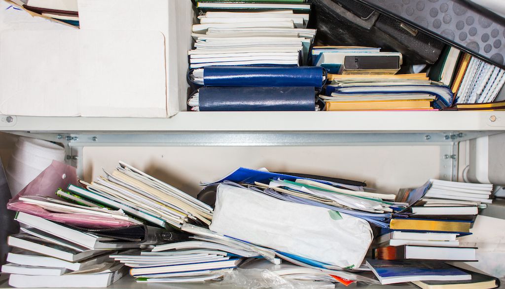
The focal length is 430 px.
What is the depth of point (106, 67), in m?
0.867
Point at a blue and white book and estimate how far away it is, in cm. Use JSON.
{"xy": [414, 271], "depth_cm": 91.7}
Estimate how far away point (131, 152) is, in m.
1.219
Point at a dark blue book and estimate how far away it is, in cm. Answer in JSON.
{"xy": [258, 76], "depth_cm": 91.5}
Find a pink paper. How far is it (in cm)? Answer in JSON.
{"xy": [69, 217], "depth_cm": 90.8}
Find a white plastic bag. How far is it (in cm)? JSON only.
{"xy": [291, 227], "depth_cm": 90.8}
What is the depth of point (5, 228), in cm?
101.8
